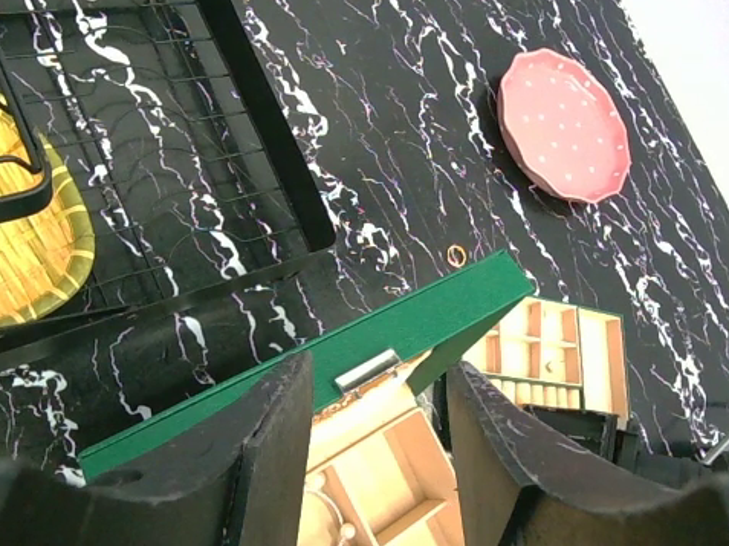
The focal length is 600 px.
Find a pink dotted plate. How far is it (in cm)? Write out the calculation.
Location: (563, 129)
Edges: (524, 53), (598, 200)
Span in the image = √((598 − 524)² + (200 − 53)²) = 165 px
True span ≈ 19.3 cm
Depth = focal length × true span ÷ span in the image = 600 × 19.3 ÷ 165 = 70.2 cm
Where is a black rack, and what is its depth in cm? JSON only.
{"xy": [104, 25], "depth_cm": 48.1}
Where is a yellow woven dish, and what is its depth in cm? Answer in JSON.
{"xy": [2, 274], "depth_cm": 36.9}
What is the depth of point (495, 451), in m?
0.09
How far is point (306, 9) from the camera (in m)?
0.58
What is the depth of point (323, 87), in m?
0.57
